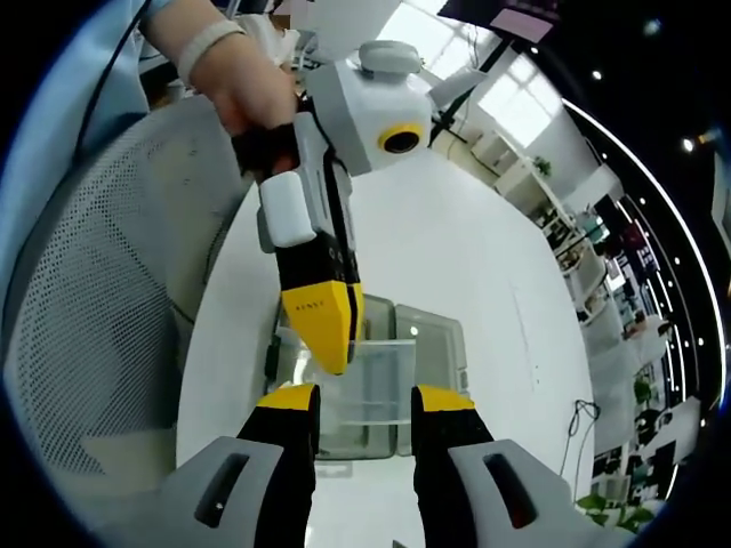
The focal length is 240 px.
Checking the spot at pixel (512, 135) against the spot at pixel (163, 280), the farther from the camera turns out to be the spot at pixel (512, 135).
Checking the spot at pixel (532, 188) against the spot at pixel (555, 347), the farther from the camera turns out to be the spot at pixel (532, 188).
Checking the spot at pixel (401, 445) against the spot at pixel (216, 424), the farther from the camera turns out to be the spot at pixel (401, 445).
